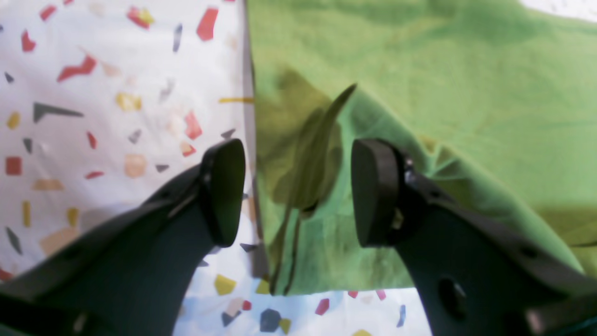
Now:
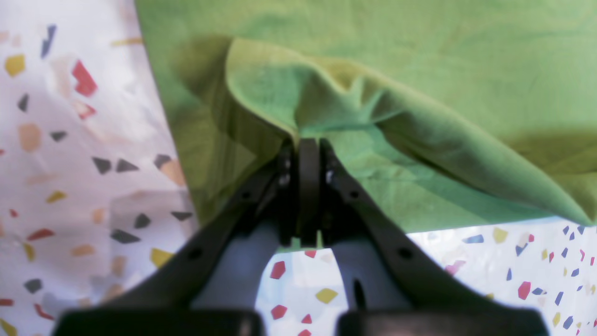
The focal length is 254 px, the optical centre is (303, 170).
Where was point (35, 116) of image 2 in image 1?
[144, 149]
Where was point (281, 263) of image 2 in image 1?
[326, 300]
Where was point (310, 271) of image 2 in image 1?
[351, 311]
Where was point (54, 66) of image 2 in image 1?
[169, 111]
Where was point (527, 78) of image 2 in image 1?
[544, 160]
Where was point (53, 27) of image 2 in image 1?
[172, 80]
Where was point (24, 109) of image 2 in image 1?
[134, 142]
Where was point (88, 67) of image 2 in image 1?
[198, 116]
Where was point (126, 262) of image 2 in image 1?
[194, 285]
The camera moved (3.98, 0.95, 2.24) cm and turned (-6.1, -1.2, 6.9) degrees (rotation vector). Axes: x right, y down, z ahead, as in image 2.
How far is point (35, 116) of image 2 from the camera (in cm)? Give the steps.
Match in image 1: (144, 149)
Lens distortion: too large to triangulate
Depth ≈ 11.6 cm
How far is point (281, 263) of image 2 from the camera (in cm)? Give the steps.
Match in image 1: (326, 300)
Lens distortion: small
Without the rotation = (326, 300) rotated by (6.1, 1.2, -6.9) degrees = (343, 264)
Disparity in x = 343 - 281 = 62 px
Pixels from centre = 343 - 303 = 40 px
Depth = (focal length * move right - pixels from centre * move ahead) / disparity = (254 * 3.98 - 40 * 2.24) / 62 = (1010.92 - 89.6) / 62 = 921.32 / 62 = 14.9 cm
